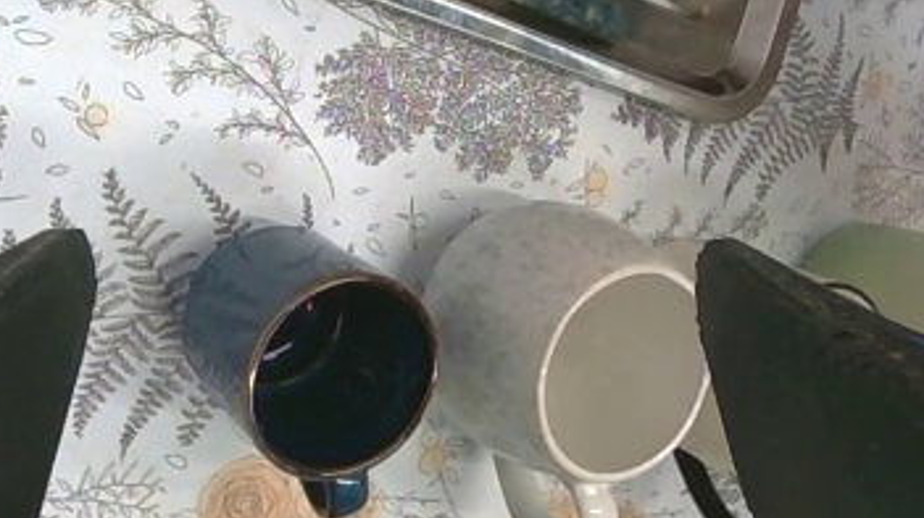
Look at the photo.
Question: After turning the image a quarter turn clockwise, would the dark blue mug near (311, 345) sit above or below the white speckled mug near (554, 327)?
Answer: Above

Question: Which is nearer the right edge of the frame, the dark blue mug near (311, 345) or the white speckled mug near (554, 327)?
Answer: The white speckled mug

